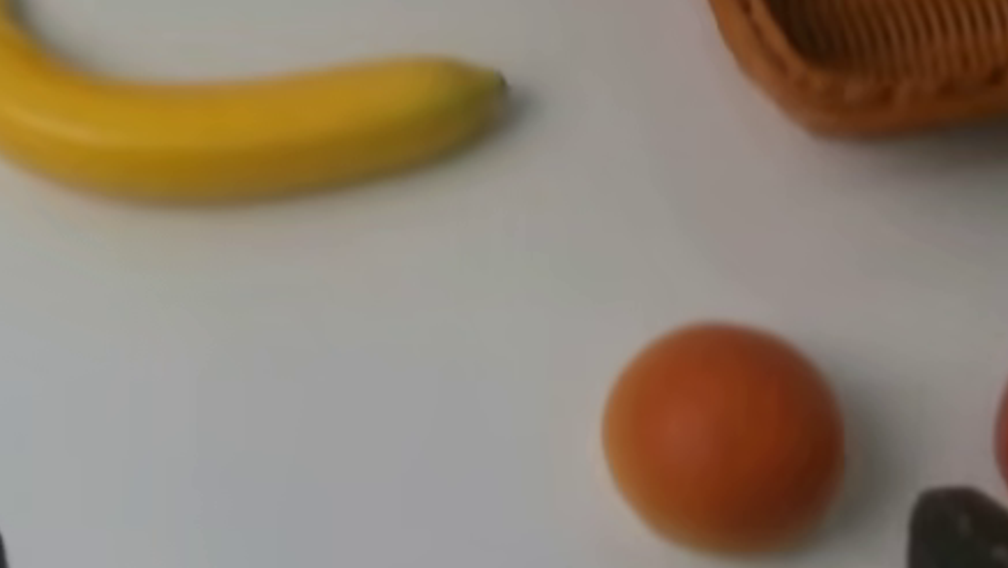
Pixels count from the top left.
To fit around the orange fruit, the fingers should spread 0.065 metres.
